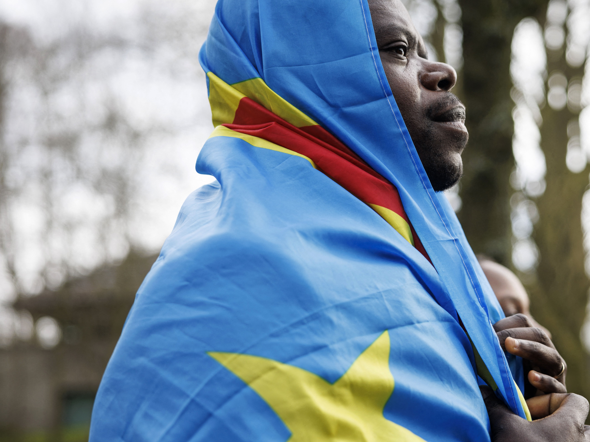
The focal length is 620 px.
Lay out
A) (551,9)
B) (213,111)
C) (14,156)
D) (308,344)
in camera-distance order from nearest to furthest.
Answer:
(308,344) < (213,111) < (551,9) < (14,156)

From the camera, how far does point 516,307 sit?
2.56 meters

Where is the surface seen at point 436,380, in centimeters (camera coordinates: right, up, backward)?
(29, -33, -127)

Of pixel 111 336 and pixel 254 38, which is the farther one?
pixel 111 336

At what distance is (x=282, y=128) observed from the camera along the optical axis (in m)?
1.55

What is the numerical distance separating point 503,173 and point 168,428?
14.2 ft

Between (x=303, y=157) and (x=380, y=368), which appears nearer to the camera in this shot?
(x=380, y=368)

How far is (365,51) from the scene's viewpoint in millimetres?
1584

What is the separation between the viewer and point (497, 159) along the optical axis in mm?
4974

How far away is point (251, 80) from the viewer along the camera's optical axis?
1645 millimetres

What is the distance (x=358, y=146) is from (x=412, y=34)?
45 centimetres

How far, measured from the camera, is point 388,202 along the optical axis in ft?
4.89

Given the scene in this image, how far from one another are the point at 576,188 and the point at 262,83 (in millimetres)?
11200

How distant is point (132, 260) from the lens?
16.0 metres

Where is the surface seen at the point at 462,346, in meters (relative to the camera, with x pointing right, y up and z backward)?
(0.37, -0.28, -1.37)

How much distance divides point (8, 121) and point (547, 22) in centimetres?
1290

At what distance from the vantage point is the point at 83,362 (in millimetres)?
23281

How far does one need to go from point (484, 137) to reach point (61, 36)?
12.9 meters

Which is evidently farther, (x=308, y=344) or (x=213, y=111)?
(x=213, y=111)

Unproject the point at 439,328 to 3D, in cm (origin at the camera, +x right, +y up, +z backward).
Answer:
(31, -23, -134)

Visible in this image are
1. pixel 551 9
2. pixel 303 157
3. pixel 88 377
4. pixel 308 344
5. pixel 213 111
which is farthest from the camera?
pixel 88 377

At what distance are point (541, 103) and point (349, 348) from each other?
12.1 metres

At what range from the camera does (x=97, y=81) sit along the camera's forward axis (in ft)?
49.5
